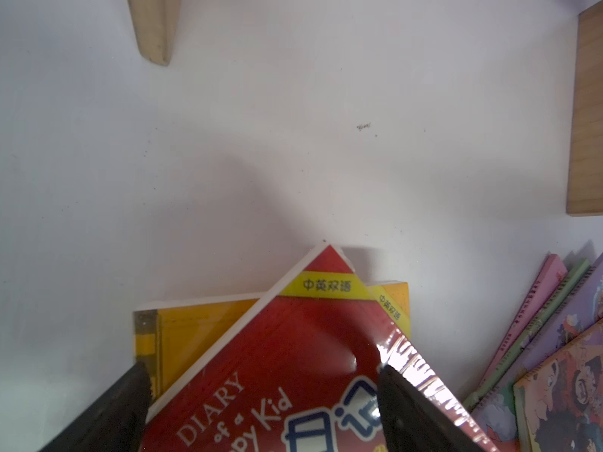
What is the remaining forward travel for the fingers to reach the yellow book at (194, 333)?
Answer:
1.7 centimeters
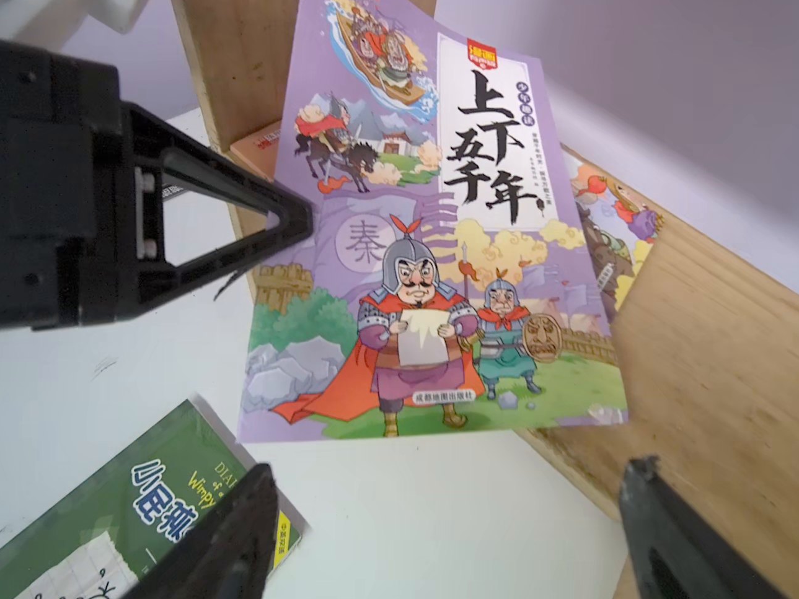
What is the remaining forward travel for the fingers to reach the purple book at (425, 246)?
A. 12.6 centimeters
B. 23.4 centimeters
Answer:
A
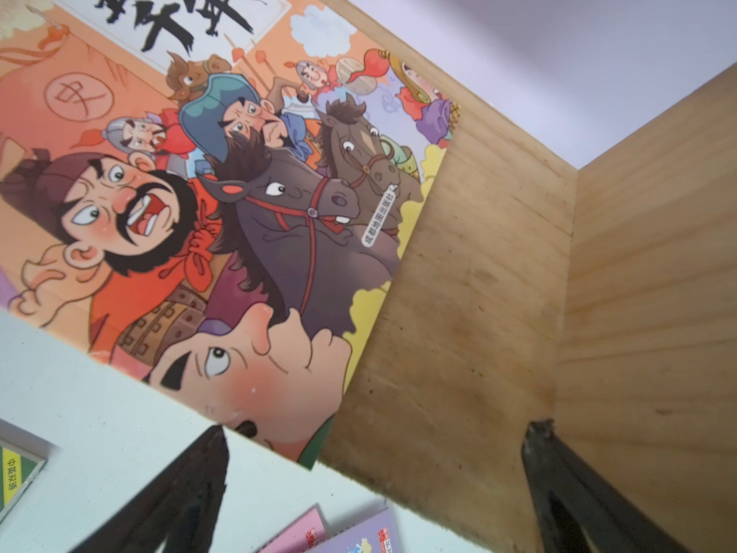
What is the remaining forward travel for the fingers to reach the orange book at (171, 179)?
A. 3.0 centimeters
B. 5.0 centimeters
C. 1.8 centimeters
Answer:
B
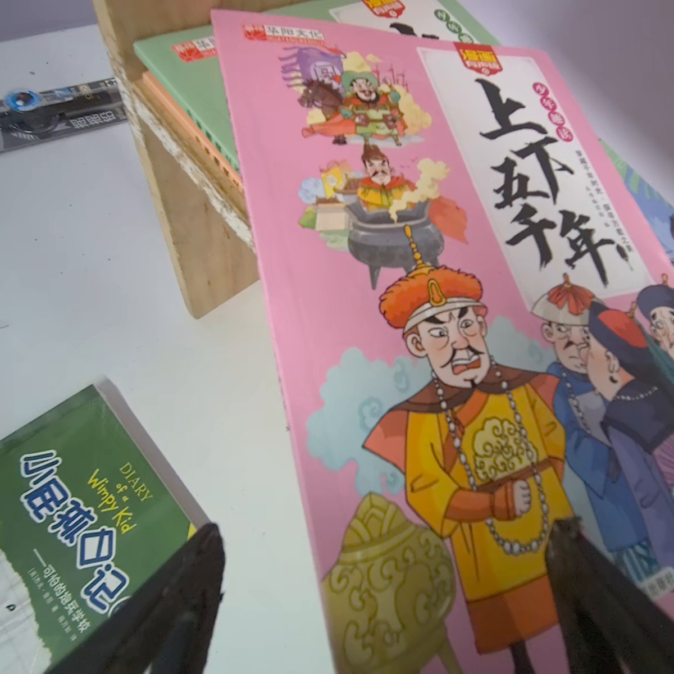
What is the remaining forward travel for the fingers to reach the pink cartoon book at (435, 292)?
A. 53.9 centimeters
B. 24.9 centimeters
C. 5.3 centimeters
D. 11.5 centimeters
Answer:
C
